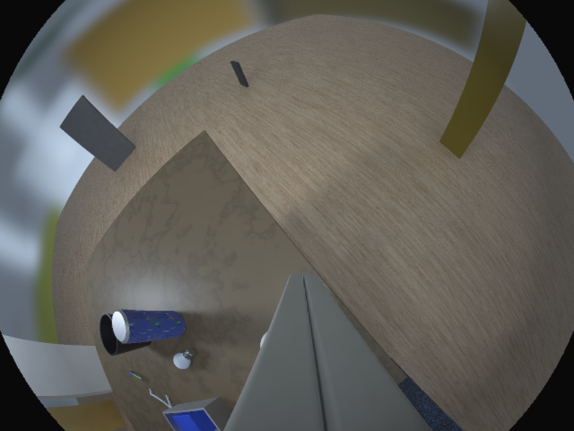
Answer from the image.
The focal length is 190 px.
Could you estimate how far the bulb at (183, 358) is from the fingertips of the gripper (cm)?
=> around 31 centimeters
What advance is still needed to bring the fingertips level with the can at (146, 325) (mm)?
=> around 45 millimeters
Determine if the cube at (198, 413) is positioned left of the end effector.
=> yes
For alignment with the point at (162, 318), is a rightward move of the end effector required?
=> no
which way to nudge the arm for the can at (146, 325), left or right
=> left
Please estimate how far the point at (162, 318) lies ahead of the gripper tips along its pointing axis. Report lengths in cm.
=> around 8 centimeters
